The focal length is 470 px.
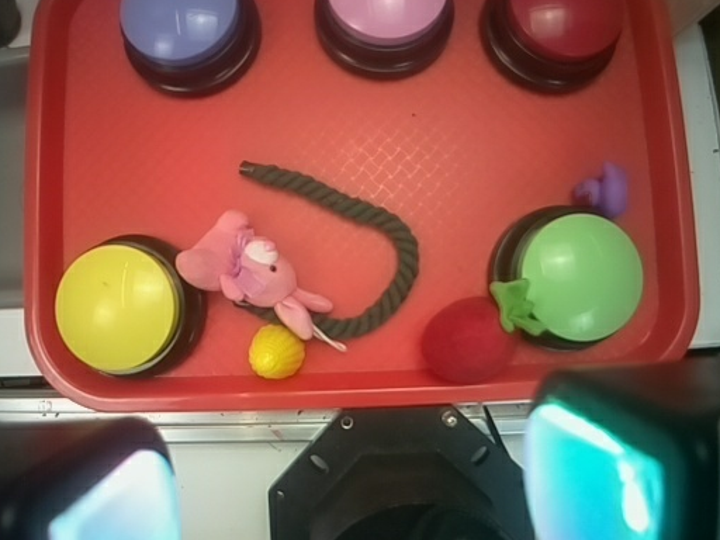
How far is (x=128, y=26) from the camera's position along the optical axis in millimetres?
256

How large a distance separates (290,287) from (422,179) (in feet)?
0.348

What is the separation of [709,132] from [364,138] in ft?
0.767

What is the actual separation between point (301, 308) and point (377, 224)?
6.9 centimetres

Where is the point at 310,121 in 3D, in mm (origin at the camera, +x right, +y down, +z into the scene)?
(-31, -93, 291)

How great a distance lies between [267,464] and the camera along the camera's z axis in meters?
0.279

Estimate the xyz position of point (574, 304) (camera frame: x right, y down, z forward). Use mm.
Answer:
(117, 19, 251)

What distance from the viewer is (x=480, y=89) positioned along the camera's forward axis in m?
0.295

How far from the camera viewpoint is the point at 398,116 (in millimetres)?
292

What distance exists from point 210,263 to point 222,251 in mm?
11

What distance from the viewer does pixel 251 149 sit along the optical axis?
0.289 metres

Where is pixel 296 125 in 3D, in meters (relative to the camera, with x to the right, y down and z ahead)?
(-0.040, -0.090, 0.290)

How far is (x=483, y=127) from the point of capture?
29.3 cm

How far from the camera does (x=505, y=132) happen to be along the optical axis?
293 millimetres

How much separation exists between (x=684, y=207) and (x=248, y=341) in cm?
28.2

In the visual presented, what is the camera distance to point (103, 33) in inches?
11.48

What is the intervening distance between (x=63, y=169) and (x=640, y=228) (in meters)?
0.370

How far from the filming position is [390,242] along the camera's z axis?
28.7 cm
